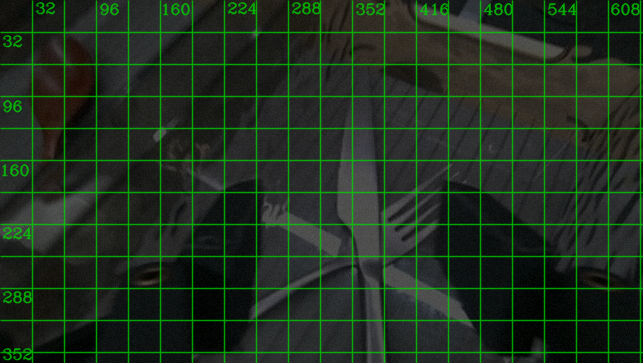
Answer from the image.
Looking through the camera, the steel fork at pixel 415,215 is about 7.6 inches away.
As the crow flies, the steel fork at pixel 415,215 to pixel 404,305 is 1.8 inches.
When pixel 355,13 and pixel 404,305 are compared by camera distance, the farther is pixel 355,13.
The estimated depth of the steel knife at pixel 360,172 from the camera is 8.0 inches.
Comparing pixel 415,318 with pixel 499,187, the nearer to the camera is pixel 415,318.
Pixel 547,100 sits 8.2 inches from the camera.
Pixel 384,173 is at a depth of 8.1 inches.
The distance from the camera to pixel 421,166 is 8.1 inches.
